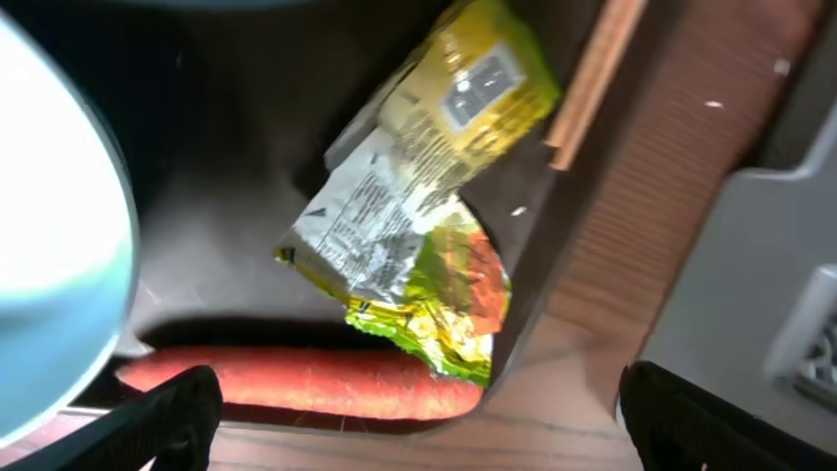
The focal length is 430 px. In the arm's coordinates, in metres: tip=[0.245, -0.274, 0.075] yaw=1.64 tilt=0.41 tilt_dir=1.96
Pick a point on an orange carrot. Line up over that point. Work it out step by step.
Orange carrot: pixel (375, 385)
Where the gripper would land: (354, 281)
Offset right in the image ≈ 0.006 m
Offset up in the image ≈ -0.043 m
Image right, in the arm's axes = (cos(yaw), sin(yaw)) = (cos(1.64), sin(1.64)) = (-0.069, 0.998)
Image up, in the arm's axes = (-sin(yaw), cos(yaw)) = (-0.998, -0.069)
Move = offset right · image right + offset up · image up = 0.006 · (-0.069, 0.998) + (-0.043) · (-0.998, -0.069) = (0.042, 0.009) m
Goal = tip + move = (0.245, -0.274) + (0.042, 0.009) = (0.287, -0.265) m
Distance to move = √(0.042² + 0.009²) = 0.043 m
Lined up before the move (within 0.02 m)? 0.043 ≥ 0.02, so no
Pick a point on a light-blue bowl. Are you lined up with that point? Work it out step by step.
Light-blue bowl: pixel (68, 213)
Where the gripper would land: (354, 281)
Offset right in the image ≈ -0.083 m
Offset up in the image ≈ 0.027 m
Image right, in the arm's axes = (cos(yaw), sin(yaw)) = (cos(1.64), sin(1.64)) = (-0.069, 0.998)
Image up, in the arm's axes = (-sin(yaw), cos(yaw)) = (-0.998, -0.069)
Move = offset right · image right + offset up · image up = -0.083 · (-0.069, 0.998) + 0.027 · (-0.998, -0.069) = (-0.021, -0.085) m
Goal = tip + move = (0.245, -0.274) + (-0.021, -0.085) = (0.224, -0.359) m
Distance to move = √((-0.021)² + (-0.085)²) = 0.088 m
Lined up (within 0.02 m)? 0.088 ≥ 0.02, so no
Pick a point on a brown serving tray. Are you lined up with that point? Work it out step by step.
Brown serving tray: pixel (228, 90)
Where the gripper would land: (354, 281)
Offset right in the image ≈ -0.033 m
Offset up in the image ≈ 0.063 m
Image right, in the arm's axes = (cos(yaw), sin(yaw)) = (cos(1.64), sin(1.64)) = (-0.069, 0.998)
Image up, in the arm's axes = (-sin(yaw), cos(yaw)) = (-0.998, -0.069)
Move = offset right · image right + offset up · image up = -0.033 · (-0.069, 0.998) + 0.063 · (-0.998, -0.069) = (-0.061, -0.037) m
Goal = tip + move = (0.245, -0.274) + (-0.061, -0.037) = (0.184, -0.311) m
Distance to move = √((-0.061)² + (-0.037)²) = 0.071 m
Lined up (within 0.02 m)? 0.071 ≥ 0.02, so no
